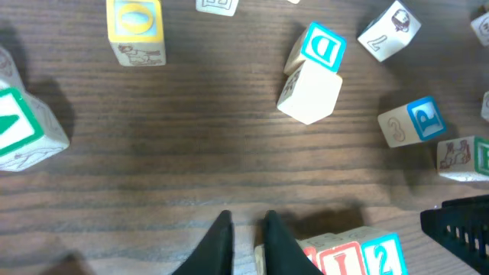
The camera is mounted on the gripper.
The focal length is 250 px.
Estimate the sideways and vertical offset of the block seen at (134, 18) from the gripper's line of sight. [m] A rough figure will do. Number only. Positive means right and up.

-0.06, 0.07

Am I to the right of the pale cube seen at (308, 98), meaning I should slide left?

No.

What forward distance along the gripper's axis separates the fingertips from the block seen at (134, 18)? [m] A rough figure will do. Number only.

0.09

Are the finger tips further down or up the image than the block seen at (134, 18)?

Down.

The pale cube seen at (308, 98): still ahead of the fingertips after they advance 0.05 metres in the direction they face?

Yes.

